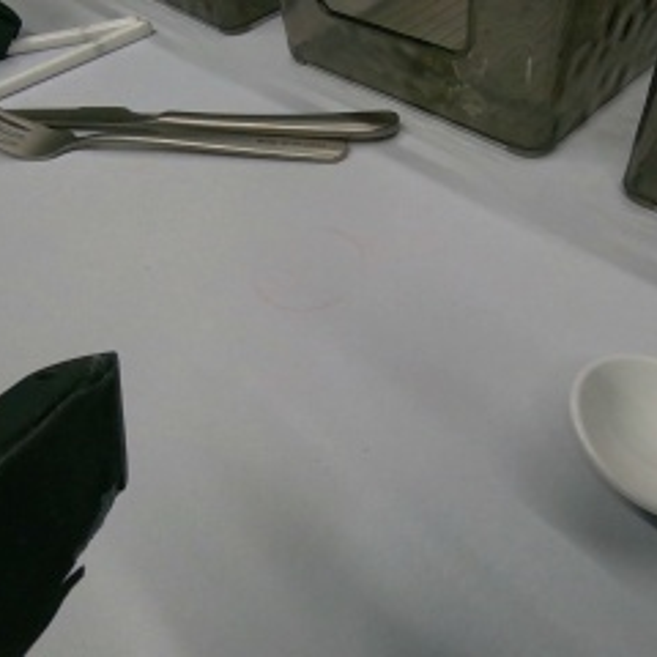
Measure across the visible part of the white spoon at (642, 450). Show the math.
Real size: about 3.7 cm
Edges: (634, 357), (648, 510)
Size in the image = sqrt((648 - 634)^2 + (510 - 357)^2) = 154 px
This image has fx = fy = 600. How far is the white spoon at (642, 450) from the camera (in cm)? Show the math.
Distance from the camera = focal length * real size / size in the image = 600 * 3.7 / 154 = 14.4 cm
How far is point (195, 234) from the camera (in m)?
0.22
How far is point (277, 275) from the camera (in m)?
0.20
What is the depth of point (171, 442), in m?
0.17
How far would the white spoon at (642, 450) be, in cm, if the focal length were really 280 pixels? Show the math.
Distance from the camera = focal length * real size / size in the image = 280 * 3.7 / 154 = 6.7 cm
